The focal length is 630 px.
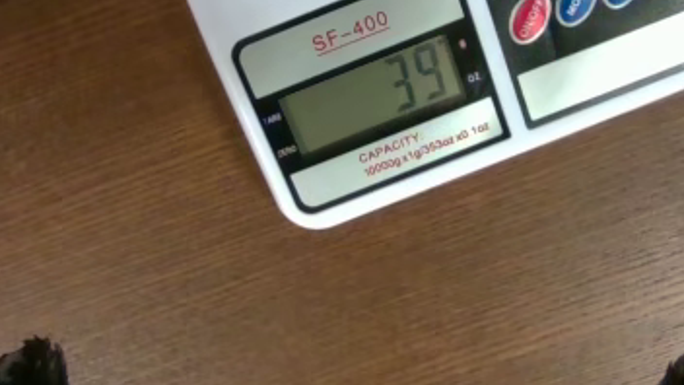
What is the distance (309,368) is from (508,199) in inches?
3.53

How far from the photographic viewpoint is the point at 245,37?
17.9cm

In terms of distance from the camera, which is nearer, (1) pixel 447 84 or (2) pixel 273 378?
(1) pixel 447 84

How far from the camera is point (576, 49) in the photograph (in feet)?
0.598

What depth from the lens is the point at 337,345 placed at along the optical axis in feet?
0.723

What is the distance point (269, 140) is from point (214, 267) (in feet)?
0.175

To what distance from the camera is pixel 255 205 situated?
0.212 metres

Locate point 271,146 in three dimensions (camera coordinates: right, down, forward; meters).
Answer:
(-0.021, -0.014, 0.189)

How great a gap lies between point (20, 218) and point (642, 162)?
20.8cm

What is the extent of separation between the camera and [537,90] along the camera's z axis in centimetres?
18.6

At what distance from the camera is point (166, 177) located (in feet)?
0.692

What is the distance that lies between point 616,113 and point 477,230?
58 millimetres

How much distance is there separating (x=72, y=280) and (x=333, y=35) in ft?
0.399

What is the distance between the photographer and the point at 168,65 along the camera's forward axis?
0.204m

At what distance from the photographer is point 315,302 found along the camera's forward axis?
0.218 metres

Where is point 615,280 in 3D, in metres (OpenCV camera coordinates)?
(0.094, 0.030, 0.214)

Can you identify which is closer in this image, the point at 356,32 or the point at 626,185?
the point at 356,32

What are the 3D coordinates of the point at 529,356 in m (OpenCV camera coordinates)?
(0.066, 0.057, 0.219)

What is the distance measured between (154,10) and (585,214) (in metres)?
0.156

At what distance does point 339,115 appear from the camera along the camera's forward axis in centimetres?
18.7

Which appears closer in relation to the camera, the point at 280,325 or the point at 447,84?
the point at 447,84
